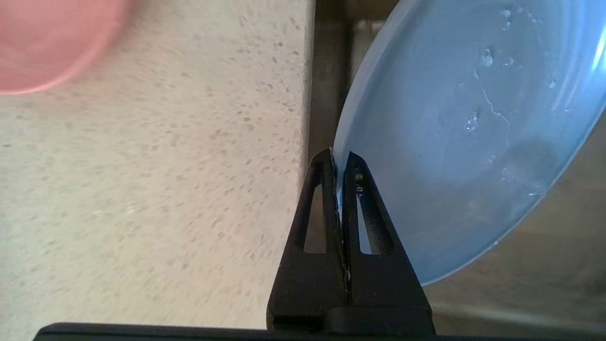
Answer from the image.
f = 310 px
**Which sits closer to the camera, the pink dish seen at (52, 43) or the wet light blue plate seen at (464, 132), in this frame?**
The wet light blue plate, by the look of it.

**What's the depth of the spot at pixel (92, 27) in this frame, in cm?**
Roughly 22.2 cm.

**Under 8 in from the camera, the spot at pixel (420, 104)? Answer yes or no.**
yes

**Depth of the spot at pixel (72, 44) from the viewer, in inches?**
Roughly 8.9 in.

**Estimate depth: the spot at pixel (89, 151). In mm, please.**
Somewhere near 245 mm.

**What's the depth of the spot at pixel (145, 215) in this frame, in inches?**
Depth: 9.7 in.

